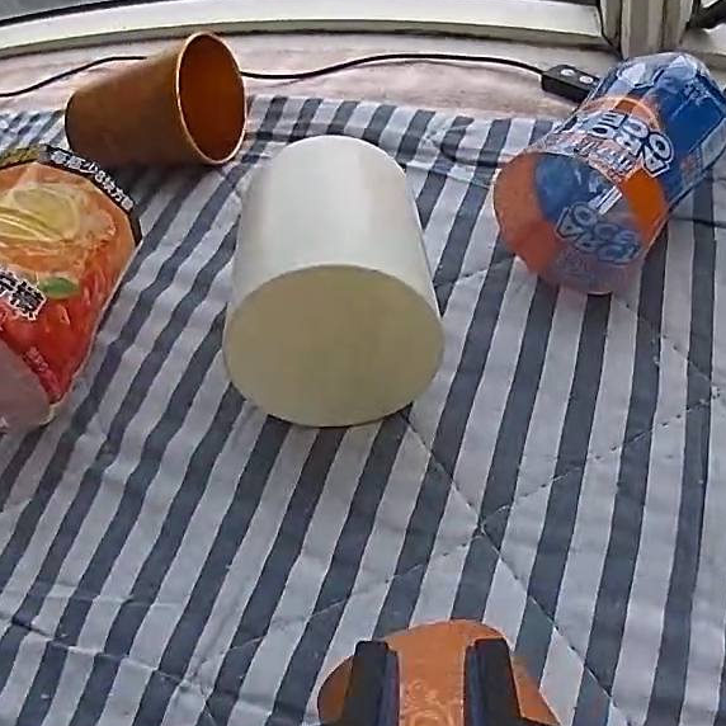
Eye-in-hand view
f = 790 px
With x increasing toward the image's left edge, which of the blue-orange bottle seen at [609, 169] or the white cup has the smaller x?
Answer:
the blue-orange bottle
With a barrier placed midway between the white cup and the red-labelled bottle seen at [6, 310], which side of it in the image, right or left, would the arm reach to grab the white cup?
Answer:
right
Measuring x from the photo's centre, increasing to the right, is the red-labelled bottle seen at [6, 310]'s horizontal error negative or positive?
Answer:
negative
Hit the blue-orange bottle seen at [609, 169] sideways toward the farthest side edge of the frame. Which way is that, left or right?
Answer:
left
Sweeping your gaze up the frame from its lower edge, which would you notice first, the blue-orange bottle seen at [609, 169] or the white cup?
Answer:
the white cup
